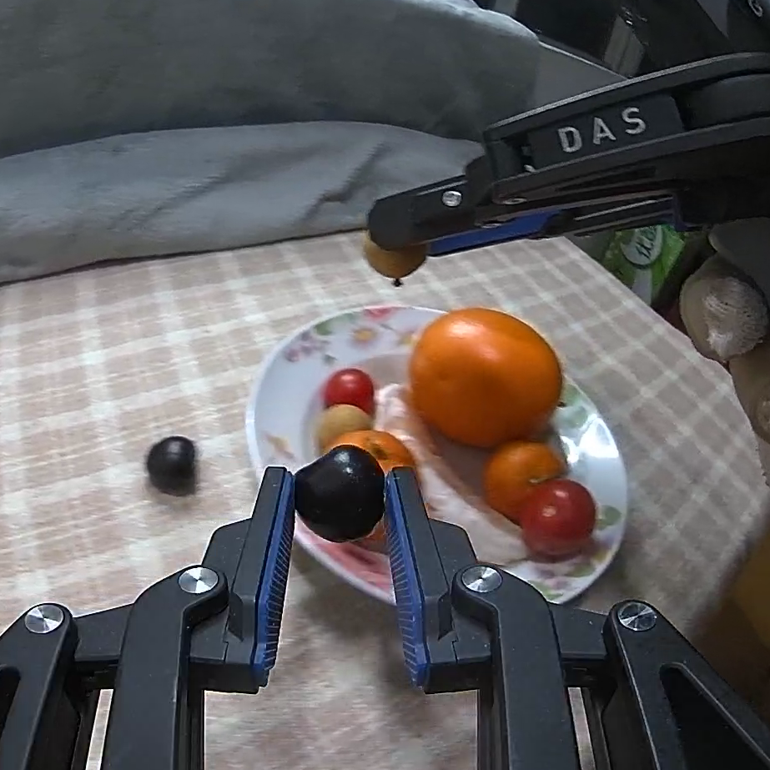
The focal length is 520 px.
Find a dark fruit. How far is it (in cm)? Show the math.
Location: (338, 490)
Opposite edges: (339, 445), (339, 541)
Size in pixels = 541 - 445 = 96 px
Real size ~ 2.5 cm
Distance from the camera = focal length * real size / size in pixels = 520 * 2.5 / 96 = 13.5 cm
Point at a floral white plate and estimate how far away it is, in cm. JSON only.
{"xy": [370, 339], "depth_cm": 27.2}
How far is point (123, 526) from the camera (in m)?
0.19
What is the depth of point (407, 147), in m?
0.41
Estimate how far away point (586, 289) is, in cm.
42.7
